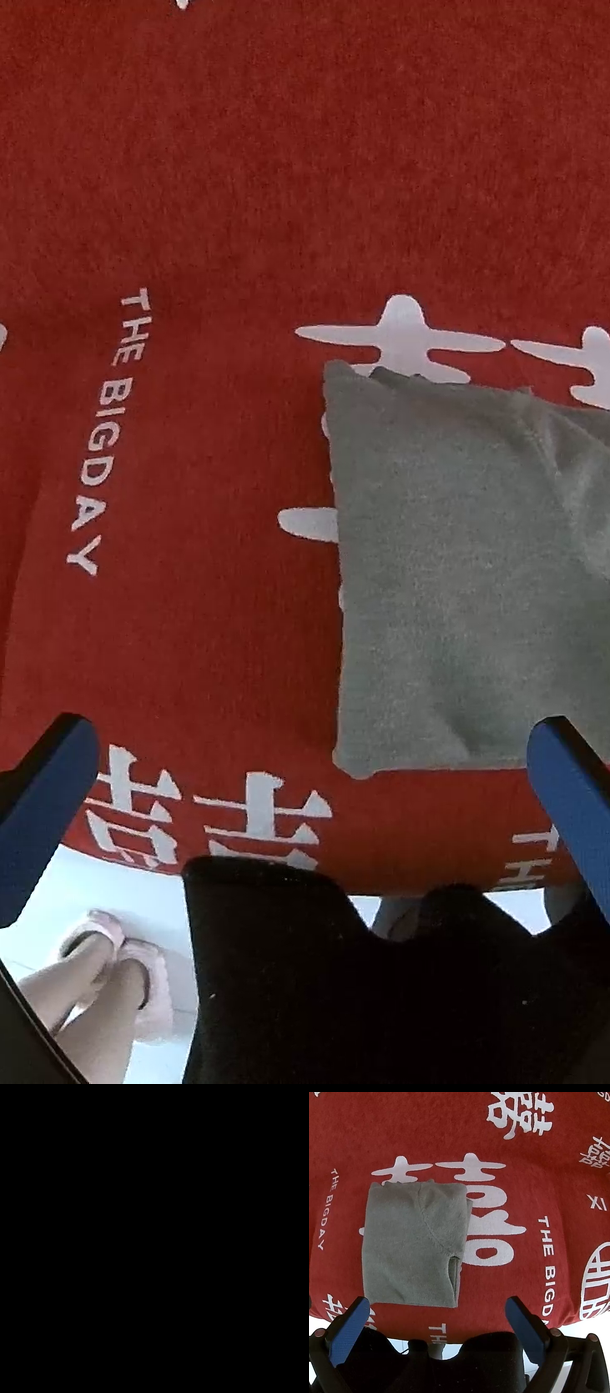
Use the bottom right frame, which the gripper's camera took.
**What's the depth of the red bed cover located at (493, 1151) in this frame (m)?**
0.407 m.

**How much distance separates the camera from the grey fleece garment located at (411, 1246) (m)?**
0.306 m.

**I'd like the distance from the camera to the point at (316, 1188). Answer in m.**
0.425 m.

**Checking: how far is the red bed cover located at (493, 1151) from the point at (316, 1188) (m)?**
0.659 m.

**Camera-to-point at (316, 1307) range (m)?**
0.354 m.

